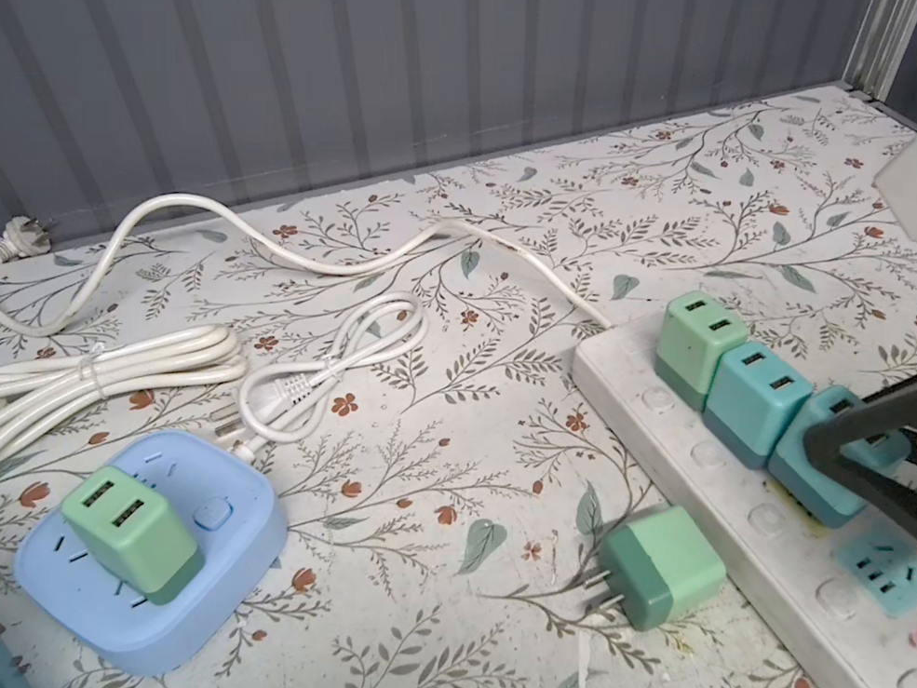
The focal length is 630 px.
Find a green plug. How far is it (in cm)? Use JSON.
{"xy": [123, 520], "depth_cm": 24.8}
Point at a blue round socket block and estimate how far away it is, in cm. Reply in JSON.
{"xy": [148, 637], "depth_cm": 26.4}
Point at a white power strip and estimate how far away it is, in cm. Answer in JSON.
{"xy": [843, 637], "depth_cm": 26.4}
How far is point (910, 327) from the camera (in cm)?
43.4
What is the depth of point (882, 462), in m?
0.26
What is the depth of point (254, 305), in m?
0.45
